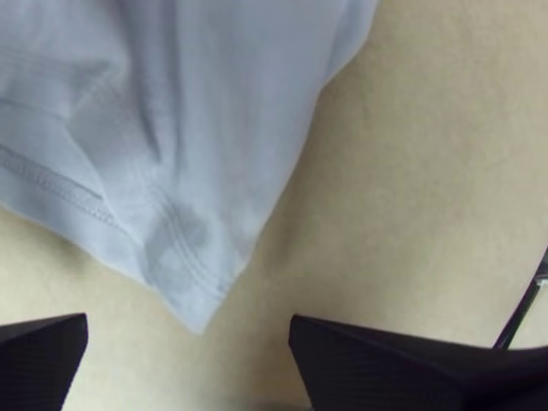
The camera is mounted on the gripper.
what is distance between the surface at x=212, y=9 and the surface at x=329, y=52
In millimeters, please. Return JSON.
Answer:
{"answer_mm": 46}
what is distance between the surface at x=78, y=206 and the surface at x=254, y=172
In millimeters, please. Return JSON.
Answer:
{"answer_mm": 63}
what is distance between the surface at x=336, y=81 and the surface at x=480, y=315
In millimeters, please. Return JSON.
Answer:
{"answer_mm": 158}
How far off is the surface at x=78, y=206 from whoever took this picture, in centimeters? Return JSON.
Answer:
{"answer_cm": 11.4}
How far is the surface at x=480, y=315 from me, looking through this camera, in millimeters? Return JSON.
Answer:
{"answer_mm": 190}
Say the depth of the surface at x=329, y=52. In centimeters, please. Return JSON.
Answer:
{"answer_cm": 13.3}
